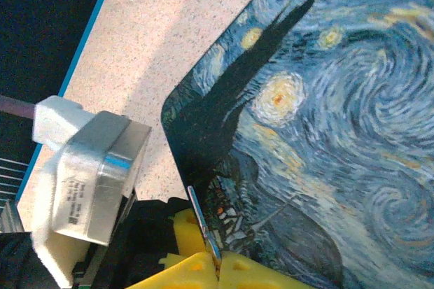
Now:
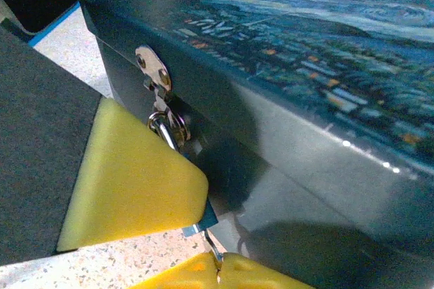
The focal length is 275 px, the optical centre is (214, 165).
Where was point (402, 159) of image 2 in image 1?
out of view
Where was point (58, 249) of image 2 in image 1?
moved
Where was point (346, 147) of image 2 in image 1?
out of view
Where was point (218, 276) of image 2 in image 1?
moved
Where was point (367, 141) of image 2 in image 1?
out of view
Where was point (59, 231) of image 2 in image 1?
out of view
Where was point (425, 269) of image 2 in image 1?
out of view
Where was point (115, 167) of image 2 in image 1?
out of view
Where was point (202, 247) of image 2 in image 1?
hidden
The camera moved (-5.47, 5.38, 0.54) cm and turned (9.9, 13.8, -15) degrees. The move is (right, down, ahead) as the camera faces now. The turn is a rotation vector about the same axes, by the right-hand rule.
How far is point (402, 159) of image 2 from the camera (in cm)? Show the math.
In image 1: out of view, so can't triangulate
Depth by eye ≈ 3.7 cm
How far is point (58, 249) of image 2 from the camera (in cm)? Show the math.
In image 1: it moved, so can't triangulate
Depth by eye ≈ 5.0 cm
